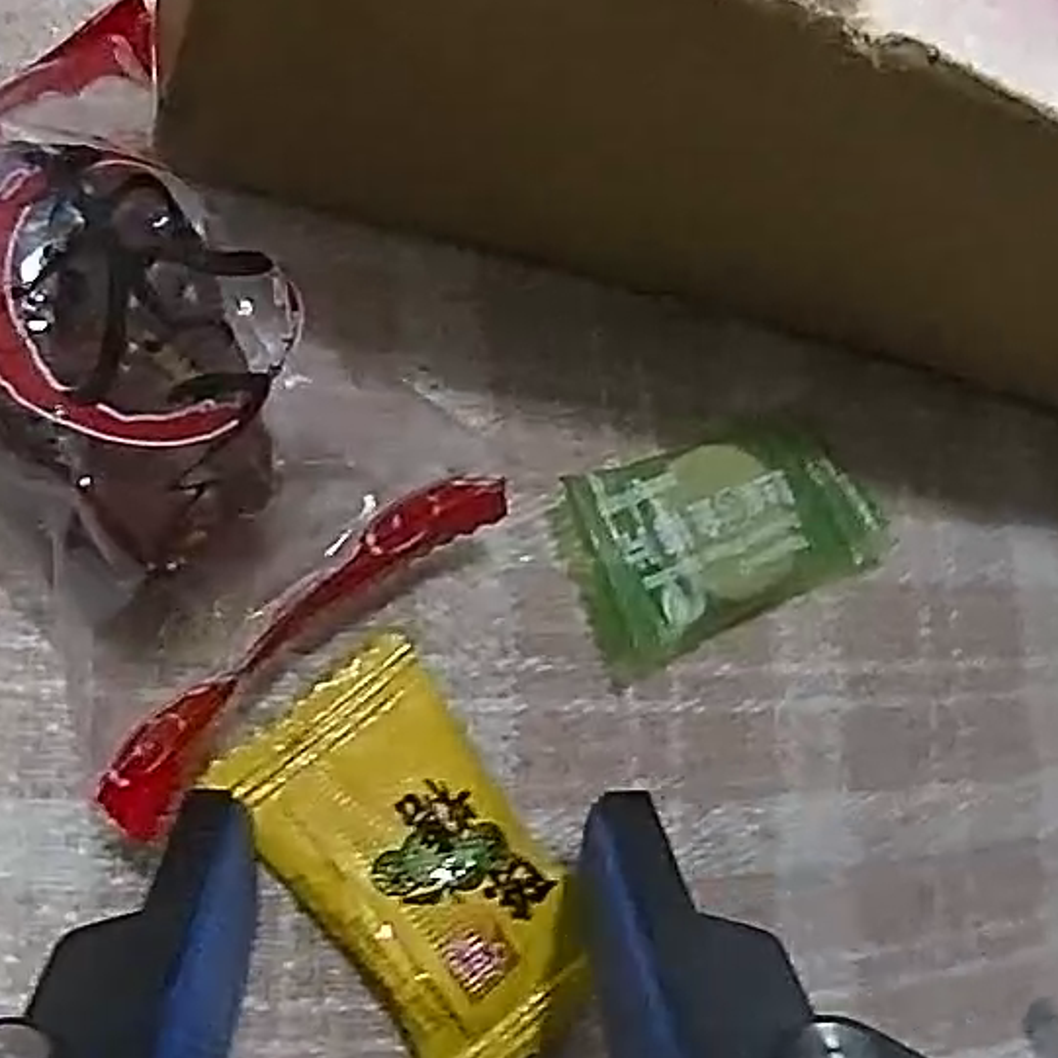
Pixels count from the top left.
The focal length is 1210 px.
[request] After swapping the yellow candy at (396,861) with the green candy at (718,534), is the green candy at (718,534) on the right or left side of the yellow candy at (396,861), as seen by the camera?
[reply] left
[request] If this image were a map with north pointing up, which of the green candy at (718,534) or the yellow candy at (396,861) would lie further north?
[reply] the green candy
